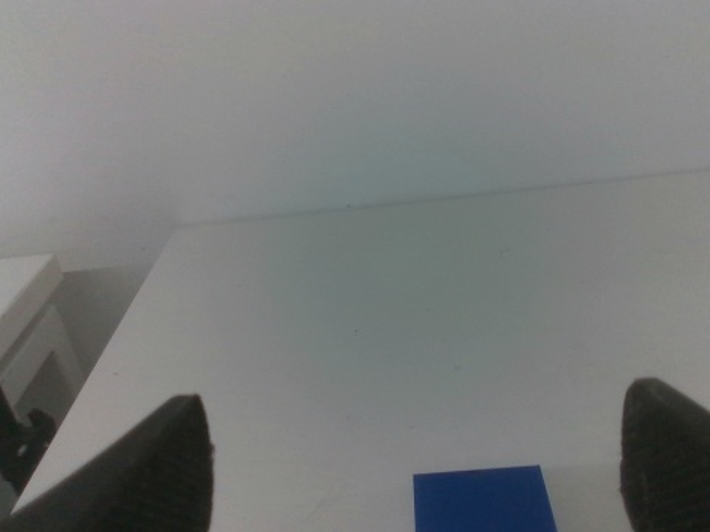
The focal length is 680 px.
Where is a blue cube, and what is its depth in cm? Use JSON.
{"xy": [483, 499], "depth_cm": 25.5}
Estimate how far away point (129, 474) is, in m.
0.09
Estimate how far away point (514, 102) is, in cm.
58.0
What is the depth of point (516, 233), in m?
0.56
